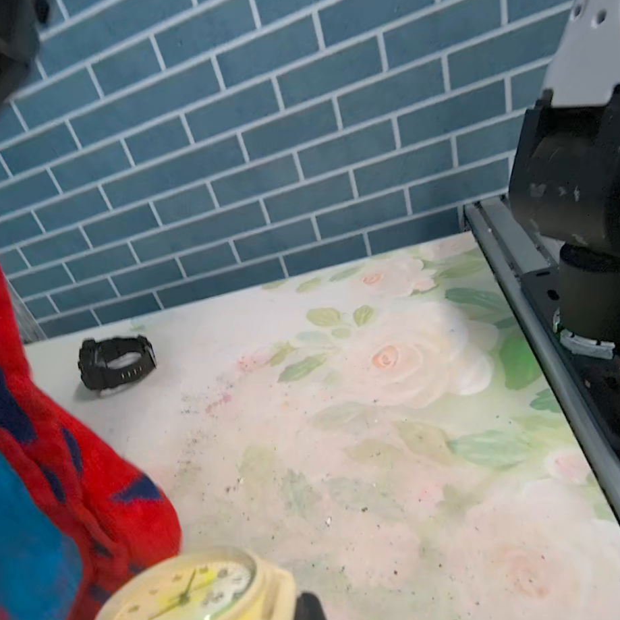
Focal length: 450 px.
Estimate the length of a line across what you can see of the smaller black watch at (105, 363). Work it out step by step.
Real span ≈ 7.9 cm
Opposite edges: (78, 366), (155, 360)
Apparent span = √((155 − 78)² + (366 − 360)²) = 77 px
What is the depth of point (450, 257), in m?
0.488
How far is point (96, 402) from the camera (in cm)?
48.2
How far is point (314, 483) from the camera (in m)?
0.304
